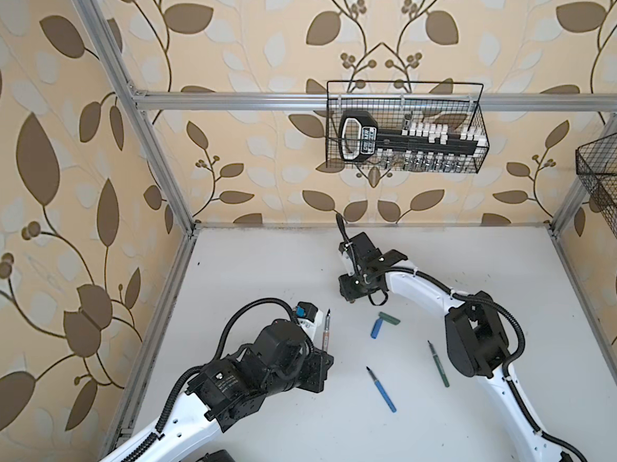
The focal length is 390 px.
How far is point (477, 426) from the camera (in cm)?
83.8
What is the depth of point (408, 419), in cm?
85.5
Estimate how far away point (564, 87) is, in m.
0.92
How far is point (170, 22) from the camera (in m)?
0.82
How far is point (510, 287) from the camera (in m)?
1.08
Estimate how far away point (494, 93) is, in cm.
92.6
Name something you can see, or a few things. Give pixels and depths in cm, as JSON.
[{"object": "black tool in basket", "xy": [361, 137], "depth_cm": 84.6}, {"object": "green pen", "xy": [447, 384], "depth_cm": 89.9}, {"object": "blue pen", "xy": [382, 390], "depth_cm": 88.5}, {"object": "aluminium frame back bar", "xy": [140, 101], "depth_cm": 93.0}]
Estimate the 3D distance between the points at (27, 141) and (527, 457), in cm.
100.1
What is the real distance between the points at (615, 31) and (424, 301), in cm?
71.7
